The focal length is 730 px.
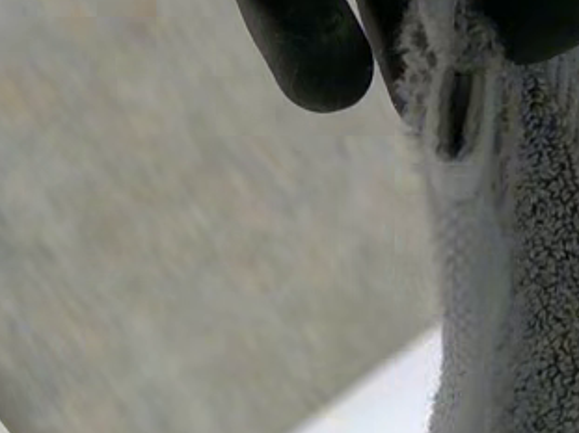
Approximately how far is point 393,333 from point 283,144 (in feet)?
0.708

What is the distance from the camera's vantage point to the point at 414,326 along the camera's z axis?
725mm

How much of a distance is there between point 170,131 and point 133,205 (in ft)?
0.254

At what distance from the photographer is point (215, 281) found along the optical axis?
704 millimetres

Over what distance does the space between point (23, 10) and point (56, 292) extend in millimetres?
259

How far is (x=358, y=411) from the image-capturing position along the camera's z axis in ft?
2.186

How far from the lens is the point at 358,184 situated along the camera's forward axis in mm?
708

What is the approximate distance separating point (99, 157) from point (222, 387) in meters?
0.247

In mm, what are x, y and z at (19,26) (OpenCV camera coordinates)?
(-243, -172, 665)

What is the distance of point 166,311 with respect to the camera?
70.2 cm

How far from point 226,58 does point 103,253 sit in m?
0.215

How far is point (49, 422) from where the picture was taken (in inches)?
27.63

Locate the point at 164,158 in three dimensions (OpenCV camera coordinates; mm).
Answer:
(-115, -55, 689)

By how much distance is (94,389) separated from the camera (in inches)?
27.67

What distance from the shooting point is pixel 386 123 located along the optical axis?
705 mm

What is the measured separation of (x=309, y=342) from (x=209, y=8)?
0.334 m

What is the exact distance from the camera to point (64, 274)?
69.0 centimetres

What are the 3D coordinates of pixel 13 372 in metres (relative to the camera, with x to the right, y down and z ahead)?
(-0.251, 0.142, 0.695)
